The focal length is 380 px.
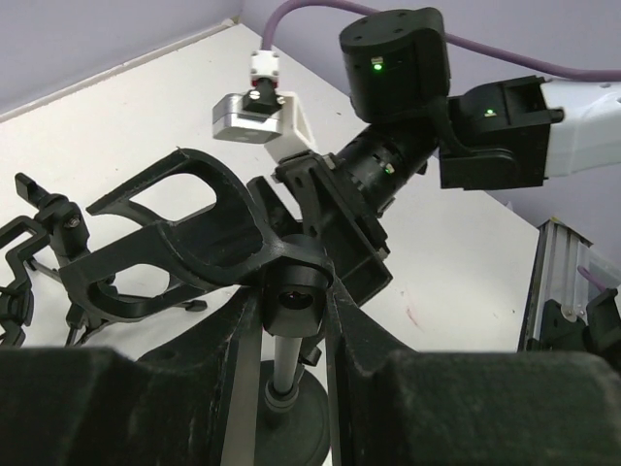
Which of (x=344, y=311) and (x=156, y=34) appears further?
(x=156, y=34)

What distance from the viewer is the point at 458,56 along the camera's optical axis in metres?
0.636

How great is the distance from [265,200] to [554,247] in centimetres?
63.5

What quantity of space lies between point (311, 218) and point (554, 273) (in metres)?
0.595

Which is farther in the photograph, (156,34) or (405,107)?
(156,34)

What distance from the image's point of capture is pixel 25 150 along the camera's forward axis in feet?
1.450

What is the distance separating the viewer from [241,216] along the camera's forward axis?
4.48 inches

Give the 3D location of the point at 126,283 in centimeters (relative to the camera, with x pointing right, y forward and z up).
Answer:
(-19.6, 39.8, -4.9)

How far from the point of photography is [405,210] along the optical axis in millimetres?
611

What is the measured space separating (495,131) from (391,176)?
7.4 cm

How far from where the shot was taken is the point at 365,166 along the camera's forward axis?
271mm

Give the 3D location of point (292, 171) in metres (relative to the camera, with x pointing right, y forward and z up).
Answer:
(-0.013, 0.243, 0.042)

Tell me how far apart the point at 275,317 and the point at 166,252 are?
0.171 ft

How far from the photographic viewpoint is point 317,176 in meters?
0.232

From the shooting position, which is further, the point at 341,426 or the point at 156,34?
the point at 156,34

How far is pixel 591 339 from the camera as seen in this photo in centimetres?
47.7

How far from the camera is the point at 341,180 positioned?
0.245m

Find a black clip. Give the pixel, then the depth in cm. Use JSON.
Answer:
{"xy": [213, 238], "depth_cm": 11.4}
